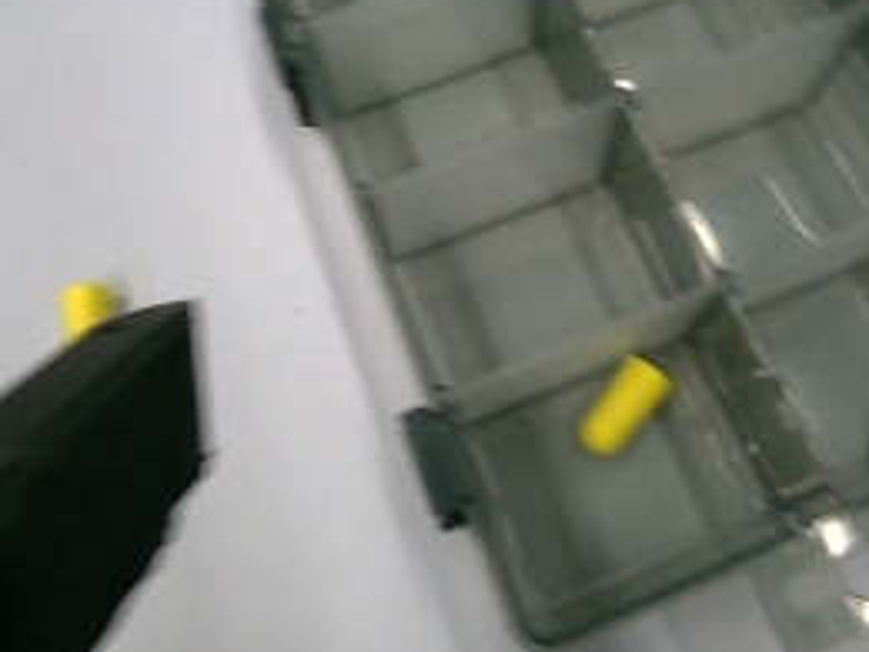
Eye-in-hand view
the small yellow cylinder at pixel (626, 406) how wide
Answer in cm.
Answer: 1.2
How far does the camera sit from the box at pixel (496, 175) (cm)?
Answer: 17.4
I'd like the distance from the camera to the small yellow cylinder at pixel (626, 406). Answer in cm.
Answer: 17.0
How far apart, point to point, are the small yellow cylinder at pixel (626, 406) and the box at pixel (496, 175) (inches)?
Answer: 2.5
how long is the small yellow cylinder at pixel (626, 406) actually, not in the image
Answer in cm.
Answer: 2.4
